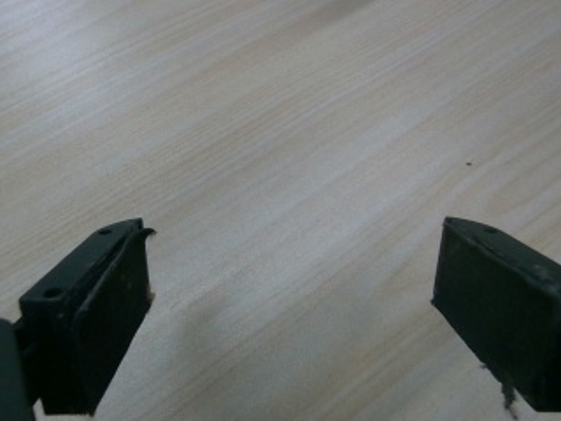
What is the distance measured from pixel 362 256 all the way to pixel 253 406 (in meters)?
0.060

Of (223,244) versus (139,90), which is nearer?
(223,244)

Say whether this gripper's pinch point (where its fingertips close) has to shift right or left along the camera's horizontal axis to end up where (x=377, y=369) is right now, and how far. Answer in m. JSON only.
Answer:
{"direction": "right", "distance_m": 0.025}

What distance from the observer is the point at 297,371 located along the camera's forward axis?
0.117m

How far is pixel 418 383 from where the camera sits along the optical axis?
11.6cm

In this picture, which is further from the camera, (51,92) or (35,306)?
(51,92)

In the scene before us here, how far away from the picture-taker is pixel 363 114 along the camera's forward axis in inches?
6.40

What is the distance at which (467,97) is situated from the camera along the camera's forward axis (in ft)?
0.549

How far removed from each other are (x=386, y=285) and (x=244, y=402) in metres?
0.059

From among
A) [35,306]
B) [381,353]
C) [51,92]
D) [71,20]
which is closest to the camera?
[35,306]

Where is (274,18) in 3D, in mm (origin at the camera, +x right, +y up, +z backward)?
(-3, 96, -190)

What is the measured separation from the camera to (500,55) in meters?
0.179

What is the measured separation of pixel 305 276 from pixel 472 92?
11.2cm

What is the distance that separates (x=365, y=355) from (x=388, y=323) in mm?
13

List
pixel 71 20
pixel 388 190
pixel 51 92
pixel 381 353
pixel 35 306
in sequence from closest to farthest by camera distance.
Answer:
pixel 35 306 → pixel 381 353 → pixel 388 190 → pixel 51 92 → pixel 71 20

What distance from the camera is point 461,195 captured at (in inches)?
5.72

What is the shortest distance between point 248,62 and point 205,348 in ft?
0.414

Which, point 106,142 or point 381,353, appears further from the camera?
point 106,142

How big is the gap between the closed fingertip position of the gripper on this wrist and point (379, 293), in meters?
0.038

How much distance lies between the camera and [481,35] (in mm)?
185

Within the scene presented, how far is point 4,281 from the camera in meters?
0.128

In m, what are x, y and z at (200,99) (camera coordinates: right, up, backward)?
(-0.035, 0.049, -0.165)

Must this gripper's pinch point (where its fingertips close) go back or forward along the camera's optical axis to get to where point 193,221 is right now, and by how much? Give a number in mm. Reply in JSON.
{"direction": "forward", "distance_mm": 25}

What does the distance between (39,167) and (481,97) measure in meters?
0.187

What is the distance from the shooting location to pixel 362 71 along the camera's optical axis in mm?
174

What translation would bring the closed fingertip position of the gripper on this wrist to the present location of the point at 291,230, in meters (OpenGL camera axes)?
(0.000, 0.000, -0.024)

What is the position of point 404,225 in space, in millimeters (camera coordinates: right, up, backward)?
(45, -5, -140)
